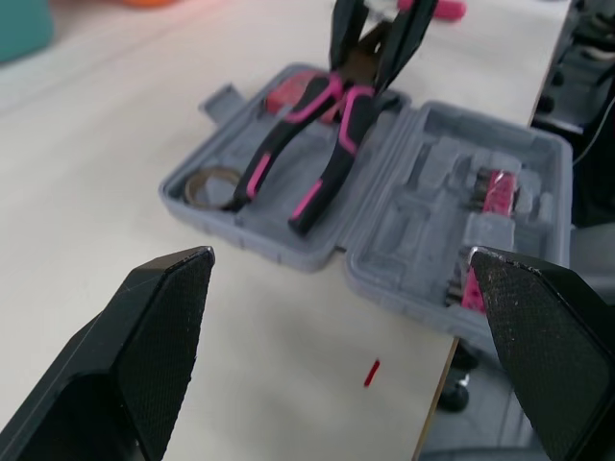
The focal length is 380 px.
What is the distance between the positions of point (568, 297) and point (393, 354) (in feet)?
0.459

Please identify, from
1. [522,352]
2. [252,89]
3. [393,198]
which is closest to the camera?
[522,352]

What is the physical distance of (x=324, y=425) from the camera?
172mm

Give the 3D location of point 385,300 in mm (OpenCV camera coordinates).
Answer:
(43, 39, 203)

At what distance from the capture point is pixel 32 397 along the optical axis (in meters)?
0.055

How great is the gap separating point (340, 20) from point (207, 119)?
0.140 meters

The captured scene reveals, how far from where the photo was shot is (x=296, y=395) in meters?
0.179

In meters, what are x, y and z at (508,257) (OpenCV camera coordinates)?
(0.047, 0.007, 0.086)

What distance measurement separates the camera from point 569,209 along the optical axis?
24.5 cm

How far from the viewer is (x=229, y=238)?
231 millimetres

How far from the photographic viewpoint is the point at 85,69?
36.9cm

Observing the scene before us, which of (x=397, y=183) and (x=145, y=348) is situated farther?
(x=397, y=183)

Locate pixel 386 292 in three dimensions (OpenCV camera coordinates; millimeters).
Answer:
(43, 34, 199)

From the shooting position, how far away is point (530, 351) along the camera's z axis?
7.5cm

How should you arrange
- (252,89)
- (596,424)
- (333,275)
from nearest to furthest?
(596,424) → (333,275) → (252,89)

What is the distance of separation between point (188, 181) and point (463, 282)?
0.608 ft

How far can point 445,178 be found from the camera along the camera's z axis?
270mm

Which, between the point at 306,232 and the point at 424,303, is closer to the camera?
the point at 424,303

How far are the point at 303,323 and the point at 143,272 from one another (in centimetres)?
13.9

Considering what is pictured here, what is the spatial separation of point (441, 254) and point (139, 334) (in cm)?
20.7

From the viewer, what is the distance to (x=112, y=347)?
0.058 meters

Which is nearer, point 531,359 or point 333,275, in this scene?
point 531,359

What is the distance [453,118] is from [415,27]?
0.341ft
